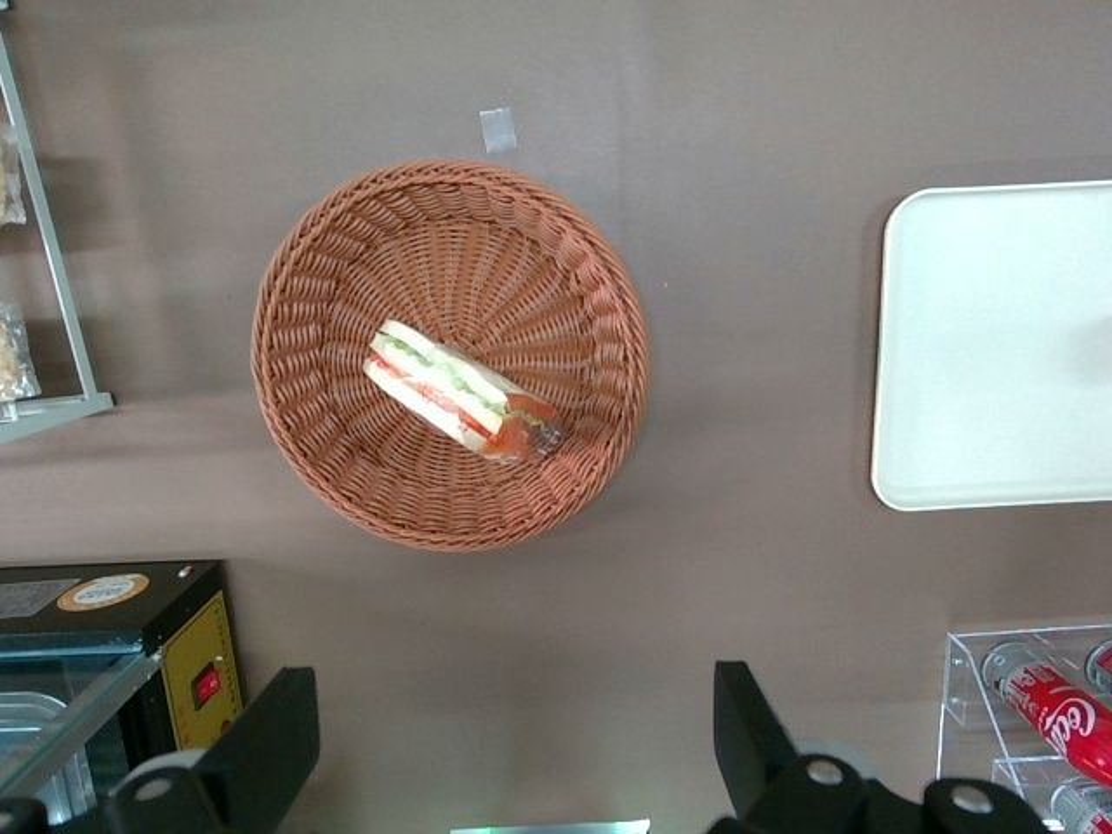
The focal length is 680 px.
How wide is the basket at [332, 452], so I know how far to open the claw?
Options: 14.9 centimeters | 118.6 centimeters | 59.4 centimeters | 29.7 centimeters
29.7 centimeters
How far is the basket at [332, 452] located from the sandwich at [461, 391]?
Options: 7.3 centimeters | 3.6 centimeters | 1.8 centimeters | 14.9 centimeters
14.9 centimeters
